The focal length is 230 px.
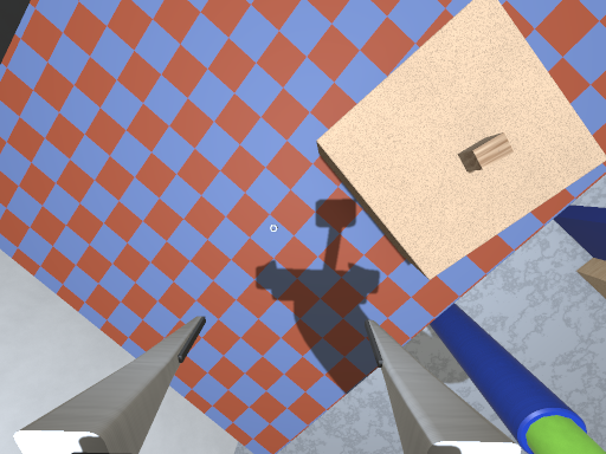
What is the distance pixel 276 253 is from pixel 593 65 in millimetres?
439

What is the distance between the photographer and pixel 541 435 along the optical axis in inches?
12.38

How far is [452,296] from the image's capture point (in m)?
0.328

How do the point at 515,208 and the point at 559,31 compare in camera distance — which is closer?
the point at 515,208

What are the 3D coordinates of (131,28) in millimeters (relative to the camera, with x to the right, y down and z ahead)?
(-223, -259, 304)

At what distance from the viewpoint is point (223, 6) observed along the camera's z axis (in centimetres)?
29.0

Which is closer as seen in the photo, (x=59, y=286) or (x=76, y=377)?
(x=59, y=286)

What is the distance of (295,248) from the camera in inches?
13.26

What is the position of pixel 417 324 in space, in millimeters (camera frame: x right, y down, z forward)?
(167, 143, 340)

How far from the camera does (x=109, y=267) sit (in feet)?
1.216

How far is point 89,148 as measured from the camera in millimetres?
338

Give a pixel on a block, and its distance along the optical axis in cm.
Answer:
[485, 153], 19.0 cm

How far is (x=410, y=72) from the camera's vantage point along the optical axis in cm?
20.5

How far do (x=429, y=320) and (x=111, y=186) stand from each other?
50.6cm

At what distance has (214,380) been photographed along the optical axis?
0.390 m

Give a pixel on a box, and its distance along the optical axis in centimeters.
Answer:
(447, 118), 20.8 centimeters

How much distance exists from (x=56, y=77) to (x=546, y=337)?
6.391 feet

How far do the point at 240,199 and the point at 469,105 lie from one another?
27.5 centimetres
